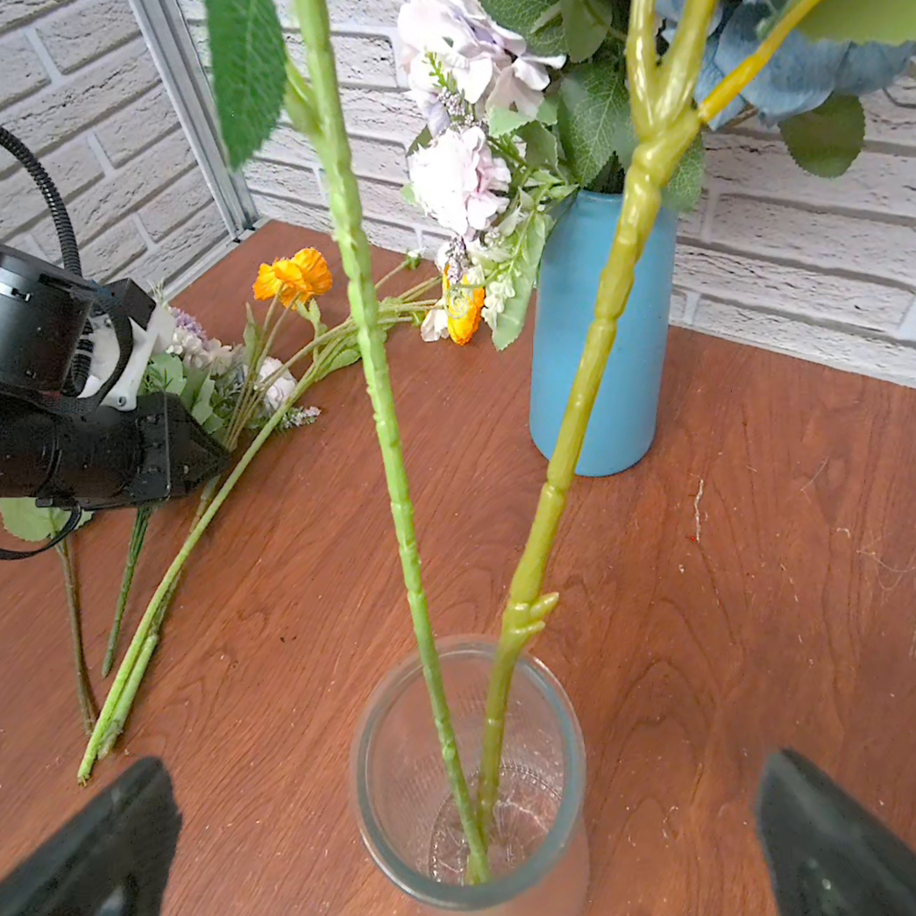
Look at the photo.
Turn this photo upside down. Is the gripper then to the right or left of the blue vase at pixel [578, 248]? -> right
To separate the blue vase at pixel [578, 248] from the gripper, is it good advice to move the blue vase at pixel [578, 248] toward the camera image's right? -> yes
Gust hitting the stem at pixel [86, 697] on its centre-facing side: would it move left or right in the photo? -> left
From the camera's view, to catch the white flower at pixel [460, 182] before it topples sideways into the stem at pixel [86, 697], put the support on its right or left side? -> left
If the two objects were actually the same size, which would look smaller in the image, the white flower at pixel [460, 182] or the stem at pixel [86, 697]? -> the stem
